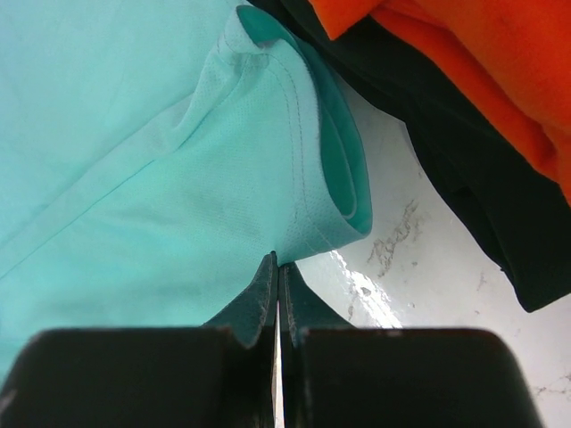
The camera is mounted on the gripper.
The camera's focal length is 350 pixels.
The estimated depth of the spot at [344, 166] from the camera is 14.1 centimeters.
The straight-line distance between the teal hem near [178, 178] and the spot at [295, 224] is 8.7 centimeters.
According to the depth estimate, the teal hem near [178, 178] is 19.6 centimeters from the camera.
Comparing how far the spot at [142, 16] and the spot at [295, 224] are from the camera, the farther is the spot at [142, 16].
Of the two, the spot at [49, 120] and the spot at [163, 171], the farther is the spot at [49, 120].
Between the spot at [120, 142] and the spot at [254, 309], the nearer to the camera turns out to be the spot at [254, 309].
